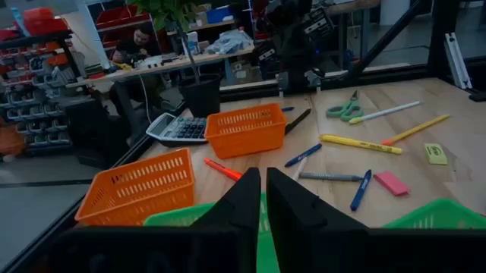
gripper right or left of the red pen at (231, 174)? Right.
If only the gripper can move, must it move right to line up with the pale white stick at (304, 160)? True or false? True.
